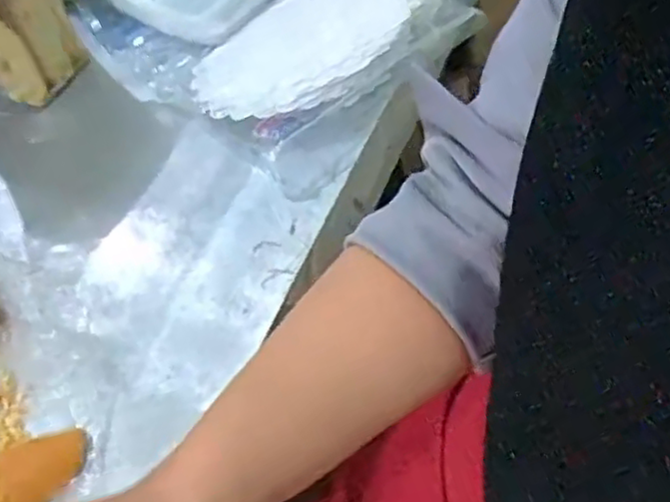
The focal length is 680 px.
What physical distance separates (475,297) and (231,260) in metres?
0.231

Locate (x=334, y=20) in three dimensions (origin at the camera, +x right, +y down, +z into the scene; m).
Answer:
(-0.001, -0.199, 0.579)

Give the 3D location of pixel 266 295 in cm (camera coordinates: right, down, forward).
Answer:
(-4.6, 3.0, 46.4)

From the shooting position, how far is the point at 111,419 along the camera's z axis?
1.386ft

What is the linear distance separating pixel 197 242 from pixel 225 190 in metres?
0.053

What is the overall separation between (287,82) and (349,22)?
0.279 feet

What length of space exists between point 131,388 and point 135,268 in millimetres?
92

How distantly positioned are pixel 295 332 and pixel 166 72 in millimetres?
410

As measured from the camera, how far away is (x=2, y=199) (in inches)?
21.70

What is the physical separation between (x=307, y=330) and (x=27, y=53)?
0.421 metres

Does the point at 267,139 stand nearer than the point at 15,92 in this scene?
Yes

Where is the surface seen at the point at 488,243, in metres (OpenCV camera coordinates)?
(0.067, -0.004, 0.290)

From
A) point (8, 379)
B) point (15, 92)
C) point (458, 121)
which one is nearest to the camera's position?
point (458, 121)

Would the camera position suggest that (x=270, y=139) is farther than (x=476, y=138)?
Yes

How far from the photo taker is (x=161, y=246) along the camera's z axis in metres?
0.501

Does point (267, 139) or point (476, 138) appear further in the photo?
point (267, 139)

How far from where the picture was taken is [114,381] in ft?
1.429

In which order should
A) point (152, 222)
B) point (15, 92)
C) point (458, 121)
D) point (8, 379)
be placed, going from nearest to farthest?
point (458, 121), point (8, 379), point (152, 222), point (15, 92)

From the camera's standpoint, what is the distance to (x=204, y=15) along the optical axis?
62.0cm

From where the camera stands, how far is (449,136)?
0.308 m

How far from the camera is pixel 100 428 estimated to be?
0.419 meters

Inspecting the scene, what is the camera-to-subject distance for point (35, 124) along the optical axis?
0.596 metres

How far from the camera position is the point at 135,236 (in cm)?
50.9
